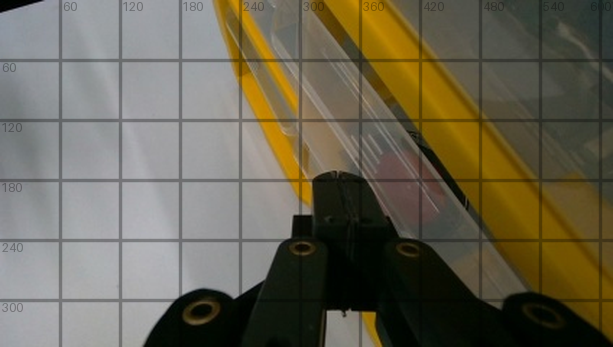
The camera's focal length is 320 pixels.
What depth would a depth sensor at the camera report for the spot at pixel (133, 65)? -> It's about 13.5 inches away.
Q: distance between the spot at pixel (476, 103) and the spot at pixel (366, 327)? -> 8.9 inches or so.
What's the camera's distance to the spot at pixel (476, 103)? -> It's roughly 2.9 inches from the lens.
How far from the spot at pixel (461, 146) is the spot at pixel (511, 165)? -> Roughly 0.4 inches.
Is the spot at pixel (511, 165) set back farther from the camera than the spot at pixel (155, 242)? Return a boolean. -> False
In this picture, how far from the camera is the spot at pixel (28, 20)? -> Looks like 14.1 inches.
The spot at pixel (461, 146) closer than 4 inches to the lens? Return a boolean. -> True
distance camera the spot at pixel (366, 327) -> It's roughly 9.9 inches from the lens.
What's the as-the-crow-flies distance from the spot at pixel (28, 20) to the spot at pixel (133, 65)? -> Roughly 5.6 inches.
